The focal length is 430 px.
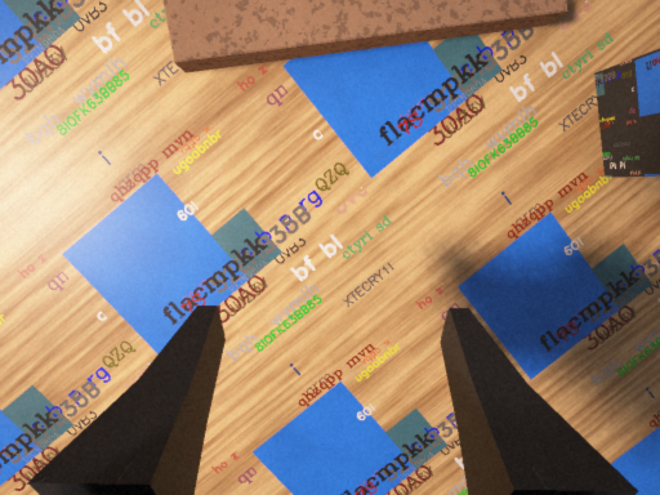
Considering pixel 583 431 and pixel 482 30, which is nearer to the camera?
pixel 482 30

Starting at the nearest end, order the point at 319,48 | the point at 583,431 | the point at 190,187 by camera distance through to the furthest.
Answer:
the point at 319,48 → the point at 190,187 → the point at 583,431

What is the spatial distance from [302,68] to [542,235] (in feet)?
0.607

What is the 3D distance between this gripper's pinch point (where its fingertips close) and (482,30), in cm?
21.3

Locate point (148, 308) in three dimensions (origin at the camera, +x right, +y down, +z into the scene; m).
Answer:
(-0.114, 0.039, 0.273)

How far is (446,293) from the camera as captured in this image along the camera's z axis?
284 mm

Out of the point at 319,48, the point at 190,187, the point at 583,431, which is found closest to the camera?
the point at 319,48

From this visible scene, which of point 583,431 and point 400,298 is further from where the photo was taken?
point 583,431

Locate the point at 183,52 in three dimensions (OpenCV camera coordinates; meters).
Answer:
(-0.078, -0.104, 0.231)

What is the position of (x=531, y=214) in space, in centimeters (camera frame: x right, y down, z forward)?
(13.0, -2.1, 28.0)

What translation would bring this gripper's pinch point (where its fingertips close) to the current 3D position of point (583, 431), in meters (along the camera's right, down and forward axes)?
(0.177, 0.106, 0.174)

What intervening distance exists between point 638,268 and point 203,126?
29.7 centimetres

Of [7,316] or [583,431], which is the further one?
[583,431]

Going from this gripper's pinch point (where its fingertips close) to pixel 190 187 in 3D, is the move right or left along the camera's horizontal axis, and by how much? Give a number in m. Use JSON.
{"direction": "left", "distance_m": 0.086}

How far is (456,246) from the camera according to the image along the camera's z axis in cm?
28.0

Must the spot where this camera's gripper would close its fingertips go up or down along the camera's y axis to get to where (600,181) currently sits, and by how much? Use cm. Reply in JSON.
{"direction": "up", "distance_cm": 6.6}

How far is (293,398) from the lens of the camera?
28.8 centimetres

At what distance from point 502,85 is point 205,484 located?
323 mm

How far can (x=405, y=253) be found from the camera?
278 mm

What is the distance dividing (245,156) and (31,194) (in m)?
0.129

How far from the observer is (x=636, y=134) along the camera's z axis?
246 millimetres

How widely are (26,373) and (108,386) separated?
0.167 ft

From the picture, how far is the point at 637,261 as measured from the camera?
0.289 m

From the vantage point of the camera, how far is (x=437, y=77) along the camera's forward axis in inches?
10.38

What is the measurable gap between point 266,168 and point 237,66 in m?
0.061

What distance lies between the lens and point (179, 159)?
26.1 centimetres

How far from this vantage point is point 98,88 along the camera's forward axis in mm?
252
